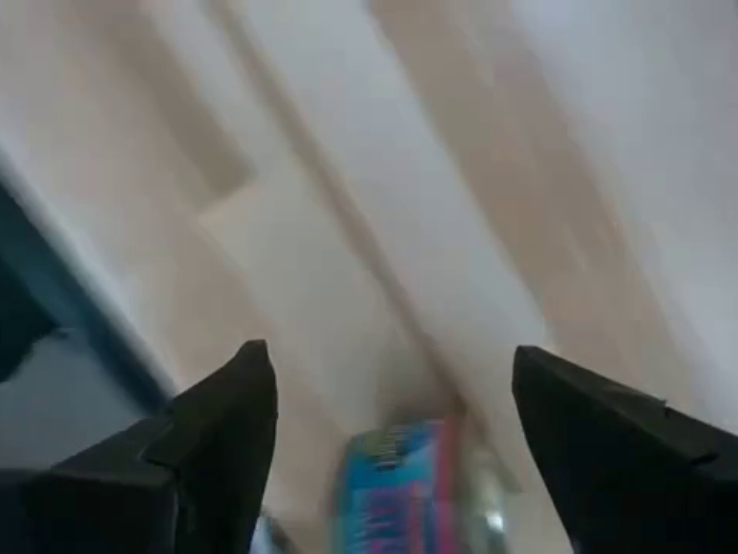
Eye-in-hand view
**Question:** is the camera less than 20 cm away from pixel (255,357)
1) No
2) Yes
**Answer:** 2

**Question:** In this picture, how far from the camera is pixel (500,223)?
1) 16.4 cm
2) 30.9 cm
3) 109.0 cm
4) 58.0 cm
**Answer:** 1

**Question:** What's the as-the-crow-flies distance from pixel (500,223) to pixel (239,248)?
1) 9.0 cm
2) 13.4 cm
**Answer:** 1

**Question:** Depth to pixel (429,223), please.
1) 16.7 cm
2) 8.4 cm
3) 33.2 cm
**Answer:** 1

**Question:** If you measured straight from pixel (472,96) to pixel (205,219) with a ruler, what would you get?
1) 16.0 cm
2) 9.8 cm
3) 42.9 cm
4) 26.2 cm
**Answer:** 2

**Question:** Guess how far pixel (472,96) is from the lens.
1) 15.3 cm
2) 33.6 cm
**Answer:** 1

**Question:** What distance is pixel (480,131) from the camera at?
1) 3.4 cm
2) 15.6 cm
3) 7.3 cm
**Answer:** 2

